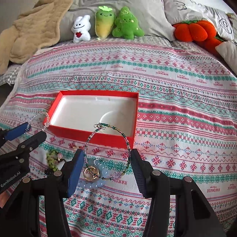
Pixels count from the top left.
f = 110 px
Check whether the distance from the camera to the spot at (x=172, y=61) exceeds 23 cm. Yes or no?
yes
How far from the camera would you say the spot at (x=165, y=191) is?
5.3 cm
Which is at a greater distance from the camera, the spot at (x=143, y=125) or the spot at (x=134, y=52)?
the spot at (x=134, y=52)
How far does the spot at (x=165, y=191) sit from the spot at (x=134, y=52)?
40.0 cm
